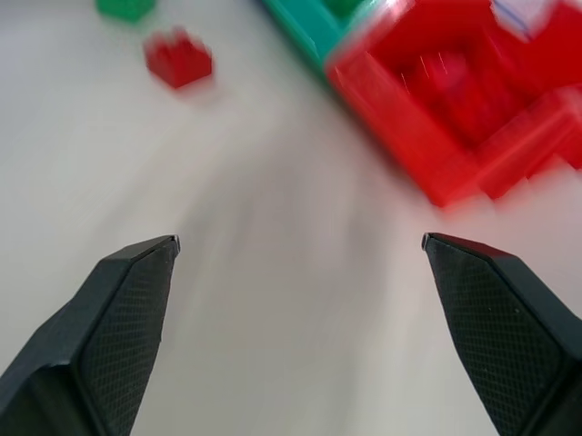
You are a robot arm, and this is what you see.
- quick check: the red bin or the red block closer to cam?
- the red bin
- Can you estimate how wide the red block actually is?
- 3.9 cm
